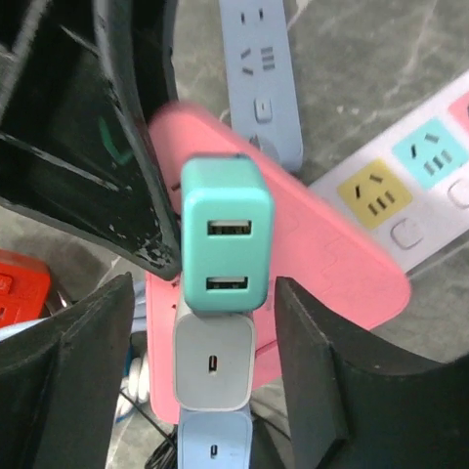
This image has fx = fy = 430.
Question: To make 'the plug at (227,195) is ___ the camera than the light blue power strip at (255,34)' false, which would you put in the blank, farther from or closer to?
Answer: Farther from

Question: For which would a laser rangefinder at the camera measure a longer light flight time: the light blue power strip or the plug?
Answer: The light blue power strip

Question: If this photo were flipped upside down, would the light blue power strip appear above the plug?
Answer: No

